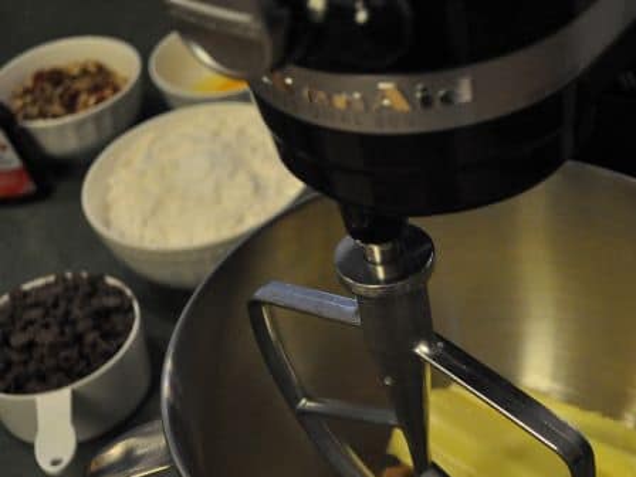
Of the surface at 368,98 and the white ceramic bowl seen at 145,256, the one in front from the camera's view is the surface at 368,98.
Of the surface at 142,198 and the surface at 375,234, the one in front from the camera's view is the surface at 375,234.
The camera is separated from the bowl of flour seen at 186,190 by 102.0 cm.
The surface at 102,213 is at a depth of 100.7 cm.
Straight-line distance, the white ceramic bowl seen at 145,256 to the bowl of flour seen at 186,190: 7.8 cm.
